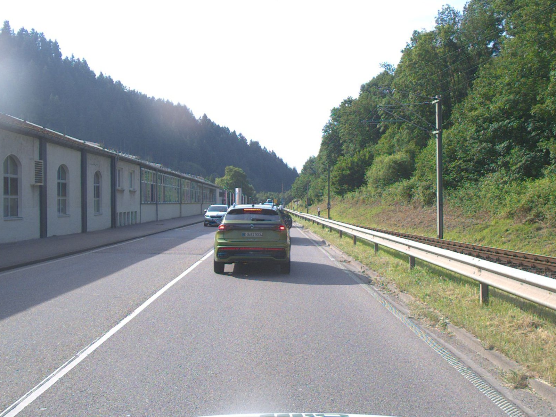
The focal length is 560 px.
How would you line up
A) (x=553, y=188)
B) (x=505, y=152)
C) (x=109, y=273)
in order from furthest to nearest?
1. (x=505, y=152)
2. (x=553, y=188)
3. (x=109, y=273)

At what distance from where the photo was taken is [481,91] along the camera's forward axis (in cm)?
4098

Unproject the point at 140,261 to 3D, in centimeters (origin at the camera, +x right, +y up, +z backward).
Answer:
(-368, -136, -1496)

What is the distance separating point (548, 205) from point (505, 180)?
10559 millimetres

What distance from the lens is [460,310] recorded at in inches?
305

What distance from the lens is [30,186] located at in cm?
2143

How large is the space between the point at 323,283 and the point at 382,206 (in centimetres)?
5680

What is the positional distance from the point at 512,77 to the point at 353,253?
25.1 m

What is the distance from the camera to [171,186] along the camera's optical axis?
51.5m

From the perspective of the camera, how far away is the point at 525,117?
41.0 meters

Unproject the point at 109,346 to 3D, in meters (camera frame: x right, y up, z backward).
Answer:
(-1.82, -1.42, -6.07)

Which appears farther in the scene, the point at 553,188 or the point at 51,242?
the point at 553,188

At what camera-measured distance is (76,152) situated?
87.3ft

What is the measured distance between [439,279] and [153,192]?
1397 inches

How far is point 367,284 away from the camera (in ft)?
36.9

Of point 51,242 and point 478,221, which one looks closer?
point 51,242

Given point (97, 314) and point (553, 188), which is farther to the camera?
point (553, 188)

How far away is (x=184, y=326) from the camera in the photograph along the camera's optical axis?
7.18 m

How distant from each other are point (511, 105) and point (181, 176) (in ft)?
107

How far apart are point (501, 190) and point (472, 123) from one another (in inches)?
237

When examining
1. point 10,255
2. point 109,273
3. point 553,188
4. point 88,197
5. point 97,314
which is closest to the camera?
point 97,314

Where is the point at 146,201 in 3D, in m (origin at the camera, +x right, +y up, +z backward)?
(-9.63, 0.53, -41.17)

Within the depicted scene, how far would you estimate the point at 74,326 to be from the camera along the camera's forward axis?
7120 millimetres
